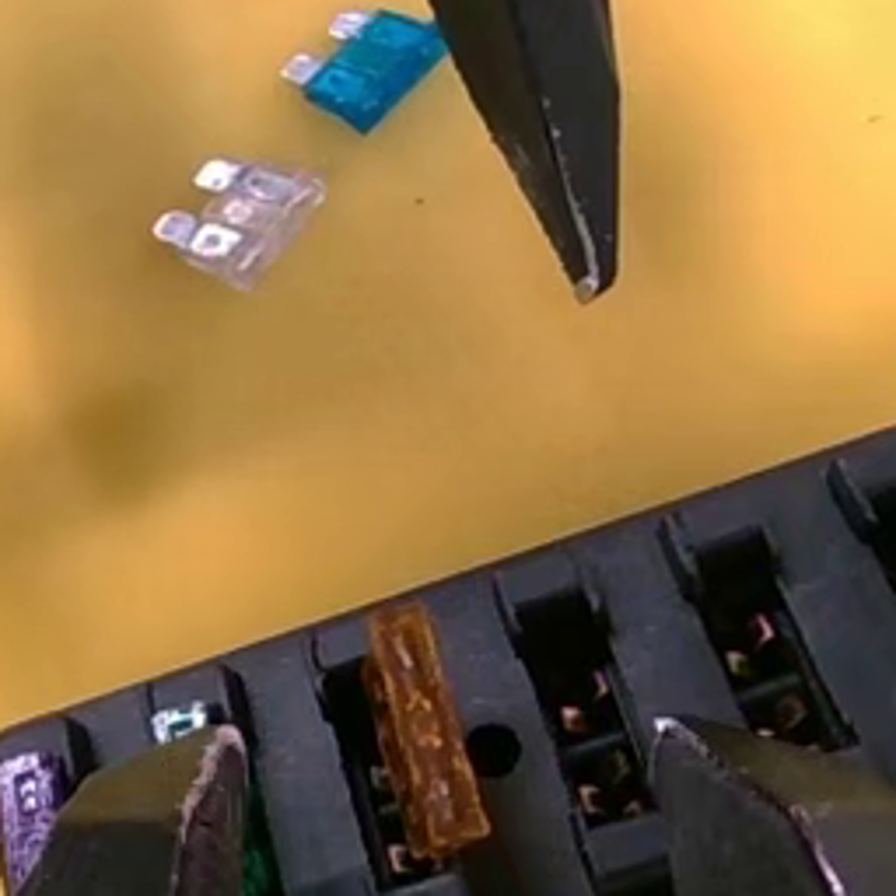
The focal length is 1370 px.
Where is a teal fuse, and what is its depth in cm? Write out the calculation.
Position in the image: (365, 61)
Edges: (319, 107), (410, 16)
Apparent size = sqrt((410 - 319)^2 + (107 - 16)^2) = 129 px
Physical size: about 1.9 cm
Depth = focal length * physical size / apparent size = 1370 * 1.9 / 129 = 20.2 cm
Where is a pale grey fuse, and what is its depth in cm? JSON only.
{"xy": [243, 211], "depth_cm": 18.6}
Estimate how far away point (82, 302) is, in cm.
18.5
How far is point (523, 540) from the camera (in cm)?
15.3
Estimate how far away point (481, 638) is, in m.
0.123
